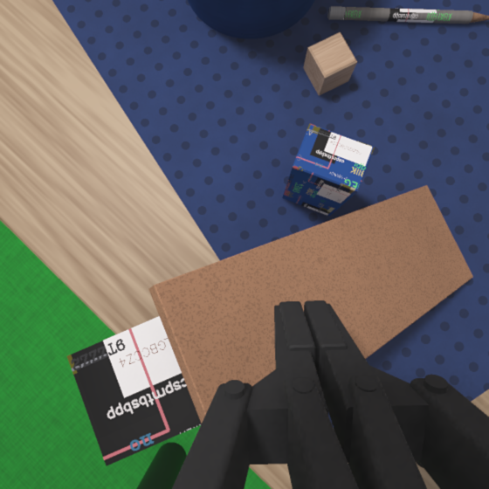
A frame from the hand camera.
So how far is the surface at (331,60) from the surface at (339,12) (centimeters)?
5.3 cm
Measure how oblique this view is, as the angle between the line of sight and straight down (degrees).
6°
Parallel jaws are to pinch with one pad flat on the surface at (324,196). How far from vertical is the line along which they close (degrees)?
90°
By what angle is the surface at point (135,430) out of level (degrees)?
0°
